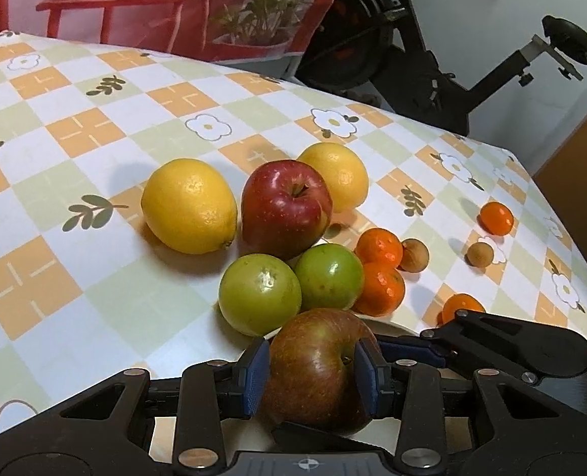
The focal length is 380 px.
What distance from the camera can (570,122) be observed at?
110.9 cm

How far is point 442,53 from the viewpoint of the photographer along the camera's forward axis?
4.279ft

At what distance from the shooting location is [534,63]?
1101 mm

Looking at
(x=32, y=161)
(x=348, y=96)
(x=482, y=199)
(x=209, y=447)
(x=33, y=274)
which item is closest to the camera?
(x=209, y=447)

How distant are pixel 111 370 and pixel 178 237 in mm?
86

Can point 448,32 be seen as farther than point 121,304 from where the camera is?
Yes

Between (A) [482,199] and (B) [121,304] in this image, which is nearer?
(B) [121,304]

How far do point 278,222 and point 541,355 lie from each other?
16.5 centimetres

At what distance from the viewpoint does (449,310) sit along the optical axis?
0.879ft

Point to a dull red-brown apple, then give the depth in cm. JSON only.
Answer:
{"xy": [317, 371], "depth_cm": 14.2}

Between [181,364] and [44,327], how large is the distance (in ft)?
0.274

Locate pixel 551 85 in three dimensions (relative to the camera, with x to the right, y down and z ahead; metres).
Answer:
(0.957, -0.593, 1.091)

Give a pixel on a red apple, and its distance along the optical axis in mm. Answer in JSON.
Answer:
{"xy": [285, 207], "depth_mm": 226}

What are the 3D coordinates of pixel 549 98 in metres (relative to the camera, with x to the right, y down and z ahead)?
(0.958, -0.547, 1.119)

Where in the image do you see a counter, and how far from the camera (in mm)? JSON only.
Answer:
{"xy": [39, 139], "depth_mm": 256}

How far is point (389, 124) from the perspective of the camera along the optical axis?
0.478m

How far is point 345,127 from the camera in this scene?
0.427m

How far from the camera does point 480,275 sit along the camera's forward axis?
0.342 metres

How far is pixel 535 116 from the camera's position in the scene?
1191 millimetres

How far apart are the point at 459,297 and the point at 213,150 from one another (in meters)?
0.237

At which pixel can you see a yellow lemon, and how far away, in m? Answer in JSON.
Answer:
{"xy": [188, 206], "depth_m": 0.212}
